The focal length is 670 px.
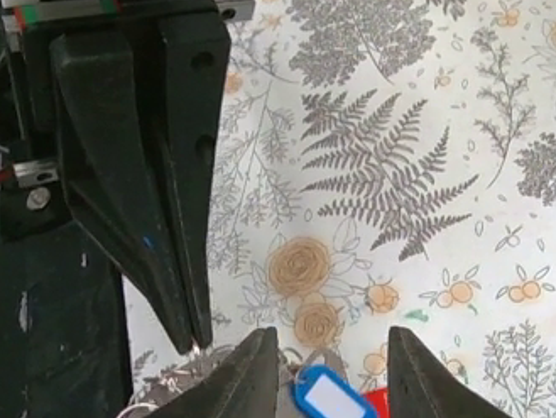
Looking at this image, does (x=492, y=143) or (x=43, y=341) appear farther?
(x=43, y=341)

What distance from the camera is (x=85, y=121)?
21.3cm

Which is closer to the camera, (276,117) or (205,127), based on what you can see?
(205,127)

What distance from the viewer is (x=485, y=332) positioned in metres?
0.335

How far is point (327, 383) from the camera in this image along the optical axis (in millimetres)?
300

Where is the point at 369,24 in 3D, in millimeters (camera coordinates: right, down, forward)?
(68, -135, 494)

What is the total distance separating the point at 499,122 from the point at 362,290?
0.451 feet

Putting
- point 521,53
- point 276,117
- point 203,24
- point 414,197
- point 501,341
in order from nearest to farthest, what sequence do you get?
point 203,24 → point 501,341 → point 414,197 → point 521,53 → point 276,117

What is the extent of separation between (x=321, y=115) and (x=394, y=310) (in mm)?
158

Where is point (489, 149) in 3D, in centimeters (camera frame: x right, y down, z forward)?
(12.9, -3.6, 39.7)

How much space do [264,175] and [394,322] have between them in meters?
0.143

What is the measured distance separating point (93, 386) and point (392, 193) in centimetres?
21.4

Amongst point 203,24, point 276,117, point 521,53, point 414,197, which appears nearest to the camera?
point 203,24

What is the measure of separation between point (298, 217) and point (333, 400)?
5.69 inches

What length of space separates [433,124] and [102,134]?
10.17 inches

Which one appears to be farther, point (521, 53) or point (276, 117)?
point (276, 117)

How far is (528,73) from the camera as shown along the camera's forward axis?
41.9 cm

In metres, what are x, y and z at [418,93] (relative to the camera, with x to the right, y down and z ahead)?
(0.094, -0.076, 0.441)

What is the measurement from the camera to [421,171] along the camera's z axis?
0.405 meters

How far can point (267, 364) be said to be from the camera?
0.413 feet

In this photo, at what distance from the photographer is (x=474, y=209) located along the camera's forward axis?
14.89 inches

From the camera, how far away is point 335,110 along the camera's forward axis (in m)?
0.458

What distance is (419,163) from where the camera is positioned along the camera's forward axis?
0.409 meters
